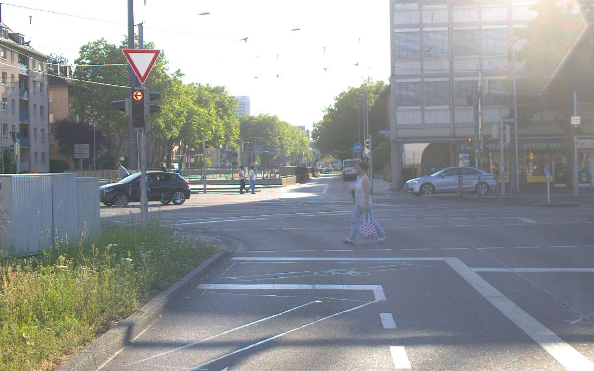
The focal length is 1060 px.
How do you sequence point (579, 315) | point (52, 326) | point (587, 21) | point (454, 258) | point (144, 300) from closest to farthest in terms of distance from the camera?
point (52, 326)
point (144, 300)
point (579, 315)
point (454, 258)
point (587, 21)

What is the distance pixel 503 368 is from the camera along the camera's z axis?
814 centimetres

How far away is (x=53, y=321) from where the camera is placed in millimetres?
8995

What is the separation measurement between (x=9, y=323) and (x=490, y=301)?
5.74 metres

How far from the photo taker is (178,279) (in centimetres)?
1263

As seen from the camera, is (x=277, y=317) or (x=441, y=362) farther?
(x=277, y=317)

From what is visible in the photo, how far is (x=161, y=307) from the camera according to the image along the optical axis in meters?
10.6

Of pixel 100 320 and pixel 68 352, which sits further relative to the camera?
pixel 100 320

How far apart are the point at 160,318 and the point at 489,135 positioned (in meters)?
51.1

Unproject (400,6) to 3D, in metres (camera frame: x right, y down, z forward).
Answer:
(6.50, -10.79, 65.58)

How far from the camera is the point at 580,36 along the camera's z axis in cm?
5967

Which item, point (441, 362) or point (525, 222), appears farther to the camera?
point (525, 222)

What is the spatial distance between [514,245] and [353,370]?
500 inches

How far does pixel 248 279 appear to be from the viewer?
14408mm

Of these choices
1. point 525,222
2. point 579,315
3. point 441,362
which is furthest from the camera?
point 525,222

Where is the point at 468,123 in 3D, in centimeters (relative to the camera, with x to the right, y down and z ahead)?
(1068, -359, 6521)

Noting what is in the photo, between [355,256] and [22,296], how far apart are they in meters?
9.17

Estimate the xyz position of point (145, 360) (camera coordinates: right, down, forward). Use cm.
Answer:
(-119, 141, 844)

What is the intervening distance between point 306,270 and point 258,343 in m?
6.29

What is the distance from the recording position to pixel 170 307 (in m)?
11.0

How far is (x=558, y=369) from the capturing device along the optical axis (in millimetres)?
8130

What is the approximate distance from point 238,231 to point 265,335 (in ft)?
50.8

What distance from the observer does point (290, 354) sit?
28.6ft
